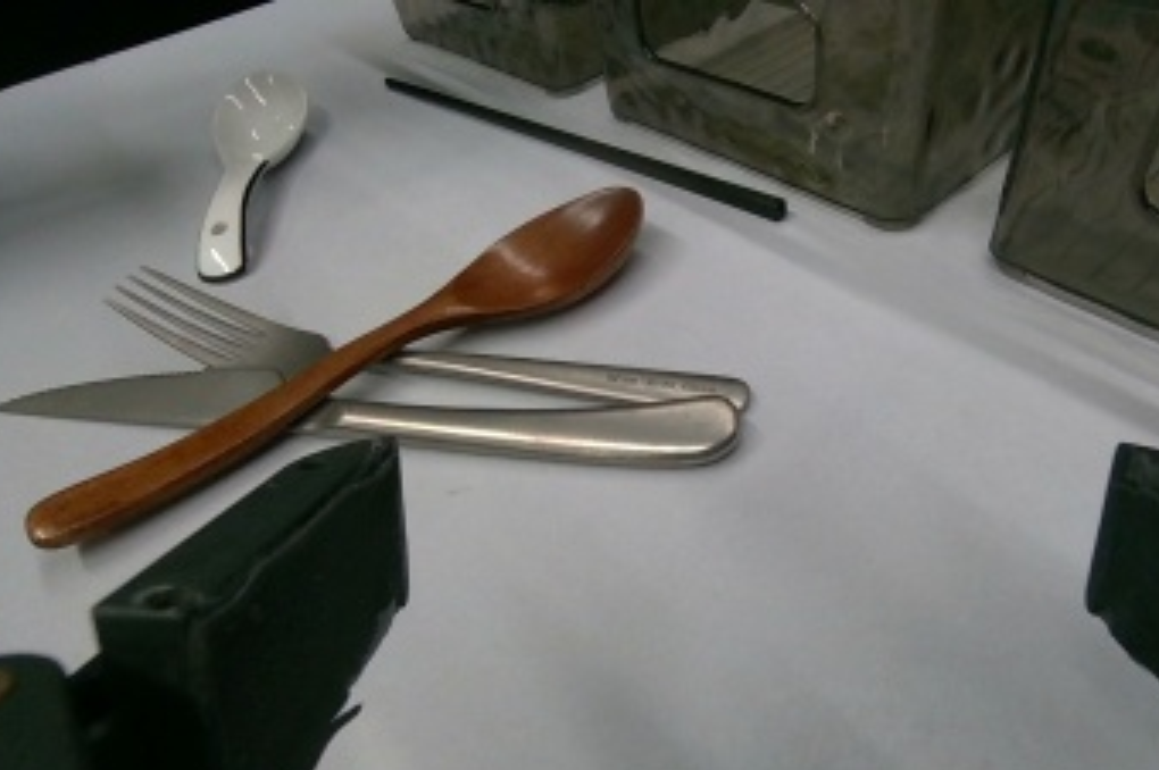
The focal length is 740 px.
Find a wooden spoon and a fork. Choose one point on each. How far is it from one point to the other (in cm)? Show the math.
Wooden spoon: at (461, 308), depth ≈ 21.4 cm
Fork: at (206, 321), depth ≈ 24.6 cm
Offset in the image plane ≈ 9.5 cm
Depth offset = 24.6 - 21.4 = 3.2 cm
Distance = √(offset in the image plane² + depth offset²) = √(9.5² + 3.2²) = 10.0 cm
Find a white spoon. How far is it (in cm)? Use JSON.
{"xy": [250, 144], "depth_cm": 31.5}
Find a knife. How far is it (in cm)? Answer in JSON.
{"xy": [461, 424], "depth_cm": 19.3}
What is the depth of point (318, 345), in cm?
22.7
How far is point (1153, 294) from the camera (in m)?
0.183
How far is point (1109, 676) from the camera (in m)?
0.134
